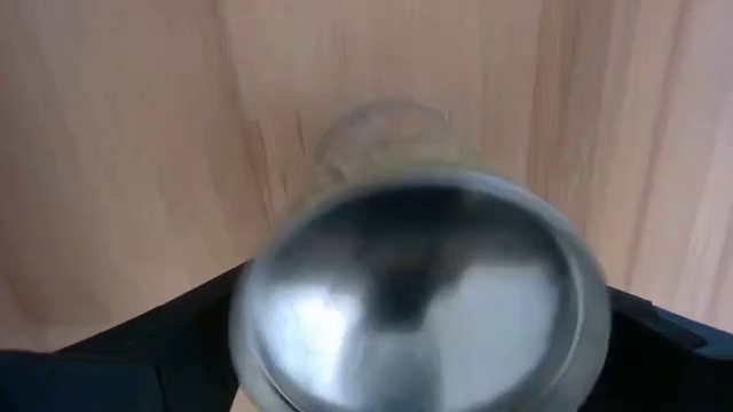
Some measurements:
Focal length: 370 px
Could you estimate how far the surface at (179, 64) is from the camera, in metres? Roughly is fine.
About 0.14 m
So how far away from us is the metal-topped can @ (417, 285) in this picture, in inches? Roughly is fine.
About 3 in
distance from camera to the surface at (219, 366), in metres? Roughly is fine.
About 0.08 m
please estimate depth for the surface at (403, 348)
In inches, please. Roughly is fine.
About 3 in
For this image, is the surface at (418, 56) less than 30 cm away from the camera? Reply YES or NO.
YES
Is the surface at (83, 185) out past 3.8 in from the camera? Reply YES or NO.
YES
